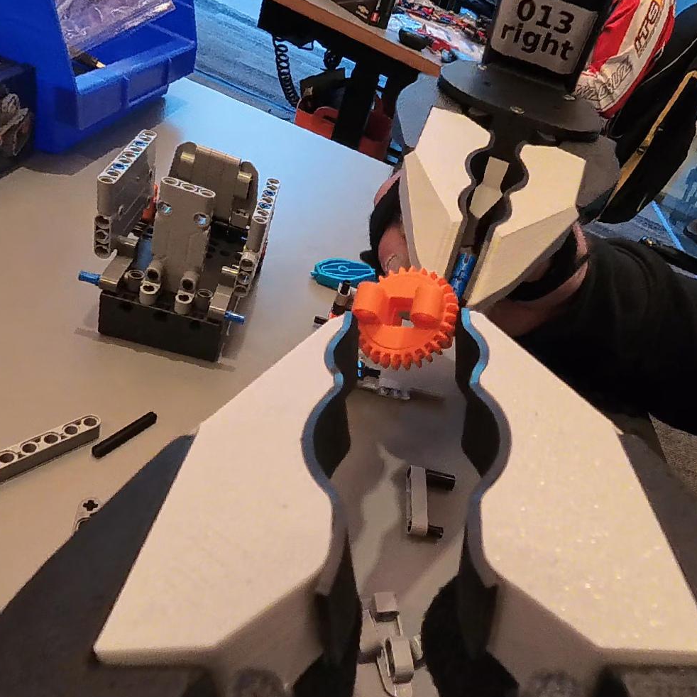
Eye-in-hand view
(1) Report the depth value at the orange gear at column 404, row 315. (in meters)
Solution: around 0.156 m
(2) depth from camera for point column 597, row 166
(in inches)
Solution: around 8.5 in
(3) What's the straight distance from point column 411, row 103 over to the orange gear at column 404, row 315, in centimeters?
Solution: around 11.1 cm
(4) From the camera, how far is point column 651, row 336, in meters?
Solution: around 0.345 m
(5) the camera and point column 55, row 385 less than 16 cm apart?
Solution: no
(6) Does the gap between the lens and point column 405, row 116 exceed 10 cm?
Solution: yes
